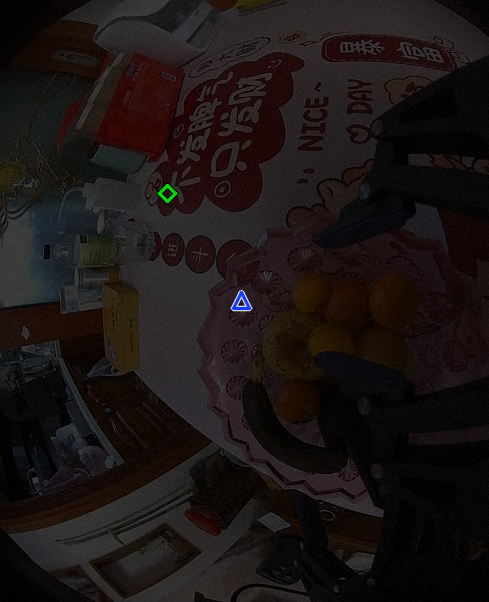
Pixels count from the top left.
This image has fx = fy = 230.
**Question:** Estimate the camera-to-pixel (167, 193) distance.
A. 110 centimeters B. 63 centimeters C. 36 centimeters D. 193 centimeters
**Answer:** C

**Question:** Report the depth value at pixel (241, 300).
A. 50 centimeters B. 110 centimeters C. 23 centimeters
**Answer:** C

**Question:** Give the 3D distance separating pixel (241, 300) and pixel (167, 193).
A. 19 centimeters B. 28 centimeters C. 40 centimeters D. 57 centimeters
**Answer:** B

